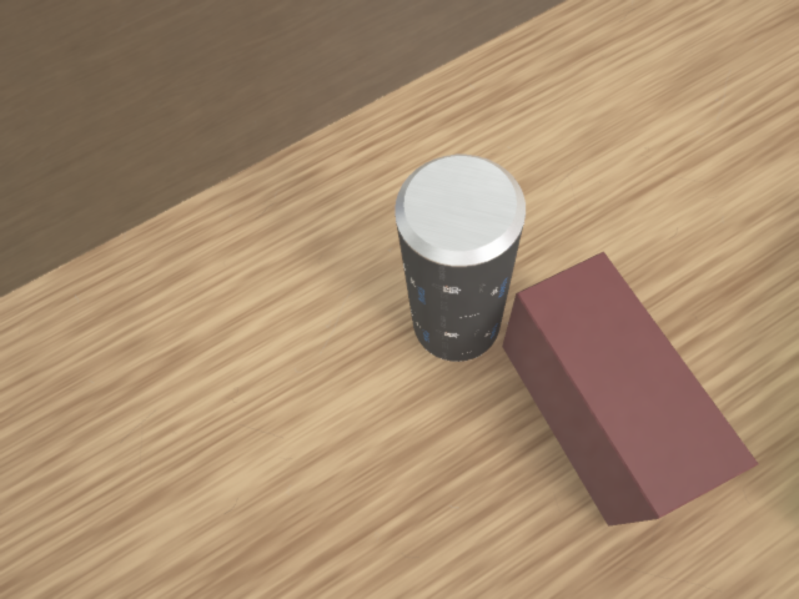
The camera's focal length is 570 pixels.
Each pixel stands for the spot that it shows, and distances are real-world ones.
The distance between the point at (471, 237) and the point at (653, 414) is 4.3 inches.
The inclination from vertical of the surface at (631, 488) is 1°.
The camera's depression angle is 66°.
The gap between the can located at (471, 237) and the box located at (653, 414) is 0.2 inches.
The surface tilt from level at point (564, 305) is 0°.
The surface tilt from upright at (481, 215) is 90°.
